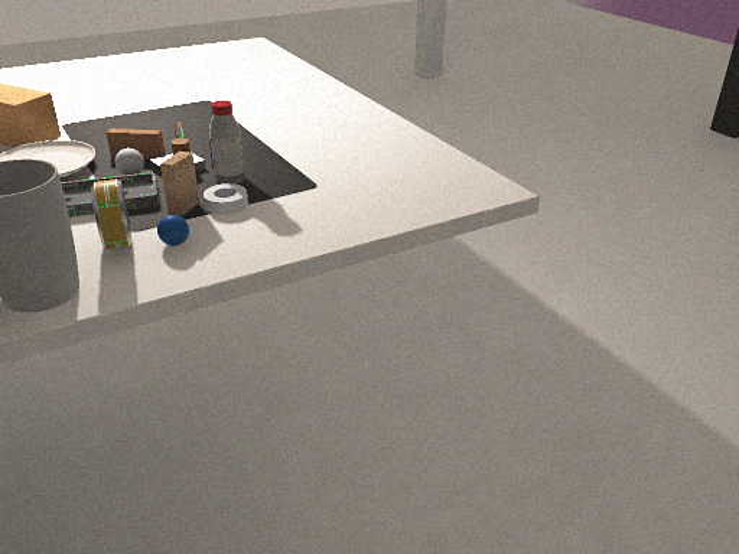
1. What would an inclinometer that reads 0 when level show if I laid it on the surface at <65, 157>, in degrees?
1°
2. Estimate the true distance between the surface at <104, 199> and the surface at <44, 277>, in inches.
5 inches
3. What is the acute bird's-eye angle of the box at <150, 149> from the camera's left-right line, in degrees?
5°
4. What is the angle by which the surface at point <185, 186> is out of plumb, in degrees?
0°
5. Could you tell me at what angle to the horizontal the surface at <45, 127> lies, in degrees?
90°
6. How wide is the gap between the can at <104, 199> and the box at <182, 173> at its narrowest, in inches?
2 inches
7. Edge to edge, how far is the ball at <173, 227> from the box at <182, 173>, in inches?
2 inches
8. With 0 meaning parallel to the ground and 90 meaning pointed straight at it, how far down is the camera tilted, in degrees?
32°
